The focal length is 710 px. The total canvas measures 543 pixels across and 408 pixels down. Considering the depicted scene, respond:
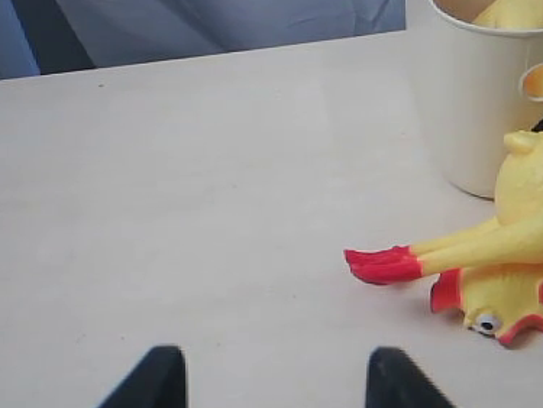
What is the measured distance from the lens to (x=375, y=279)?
42.3 centimetres

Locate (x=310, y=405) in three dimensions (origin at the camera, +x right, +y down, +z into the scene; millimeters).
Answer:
(23, 117, 414)

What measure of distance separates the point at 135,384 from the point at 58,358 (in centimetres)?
38.7

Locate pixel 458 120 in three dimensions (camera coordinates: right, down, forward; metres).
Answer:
(0.127, -0.056, 0.485)

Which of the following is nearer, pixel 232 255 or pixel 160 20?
pixel 232 255

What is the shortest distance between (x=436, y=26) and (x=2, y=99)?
0.449m

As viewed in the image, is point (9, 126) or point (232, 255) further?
point (9, 126)

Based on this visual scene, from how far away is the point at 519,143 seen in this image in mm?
437

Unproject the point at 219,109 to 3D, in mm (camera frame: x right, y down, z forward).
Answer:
(-48, -87, 654)

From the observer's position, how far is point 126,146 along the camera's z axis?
0.627m

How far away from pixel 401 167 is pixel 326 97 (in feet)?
0.398

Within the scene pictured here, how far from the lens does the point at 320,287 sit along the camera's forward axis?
48.0 cm

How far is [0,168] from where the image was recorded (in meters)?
0.623

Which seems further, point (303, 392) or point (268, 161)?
point (268, 161)

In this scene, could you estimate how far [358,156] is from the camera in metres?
0.579

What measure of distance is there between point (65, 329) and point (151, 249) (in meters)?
0.085

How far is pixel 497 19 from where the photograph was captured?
1.829 ft

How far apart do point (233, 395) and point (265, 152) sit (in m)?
0.234

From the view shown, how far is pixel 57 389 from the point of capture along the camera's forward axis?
1.453 ft

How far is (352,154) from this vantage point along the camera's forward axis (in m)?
0.581

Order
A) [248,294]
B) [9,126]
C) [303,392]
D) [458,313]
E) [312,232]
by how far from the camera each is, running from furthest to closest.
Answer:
[9,126], [312,232], [248,294], [458,313], [303,392]

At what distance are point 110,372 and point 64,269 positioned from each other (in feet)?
0.346

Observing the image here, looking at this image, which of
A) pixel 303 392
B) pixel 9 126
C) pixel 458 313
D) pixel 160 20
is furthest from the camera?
pixel 160 20
